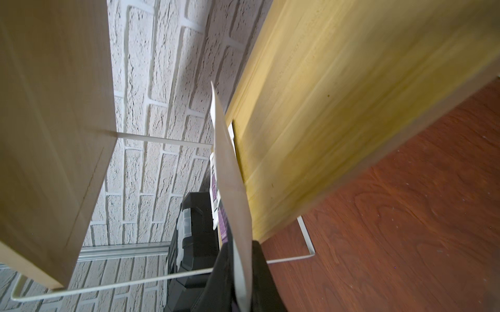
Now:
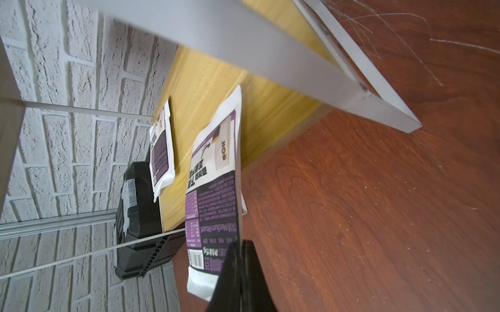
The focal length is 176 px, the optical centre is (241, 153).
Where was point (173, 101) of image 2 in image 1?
[236, 123]
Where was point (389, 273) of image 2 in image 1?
out of view
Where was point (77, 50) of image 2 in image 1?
[157, 94]
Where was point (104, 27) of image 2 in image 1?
[178, 74]
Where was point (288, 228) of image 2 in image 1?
[383, 278]
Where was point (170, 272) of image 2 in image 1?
out of view
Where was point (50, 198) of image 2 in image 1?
[118, 225]
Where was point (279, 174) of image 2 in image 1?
[358, 204]
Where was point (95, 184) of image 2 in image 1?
[155, 214]
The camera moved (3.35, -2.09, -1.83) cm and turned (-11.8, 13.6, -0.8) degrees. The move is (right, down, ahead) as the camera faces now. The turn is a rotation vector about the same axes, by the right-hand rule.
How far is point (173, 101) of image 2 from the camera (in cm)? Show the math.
Same point in image 1: (236, 123)
Lens distortion: small
Corrected for the turn = (236, 123) rotated by (11.8, -13.6, 0.8) degrees = (192, 81)
Disparity in y = 81 - 101 = -20 px
Pixels from centre = 81 - 153 = -72 px
Depth = (focal length × move down - pixels from centre × move ahead) / disparity = (176 × (-2.09) - (-72) × (-1.83)) / (-20) = (-367.84 - 131.76) / (-20) = -499.6 / (-20) = 25.0 cm
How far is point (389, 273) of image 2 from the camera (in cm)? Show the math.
Same point in image 1: out of view, so can't triangulate
Depth ≈ 18.6 cm
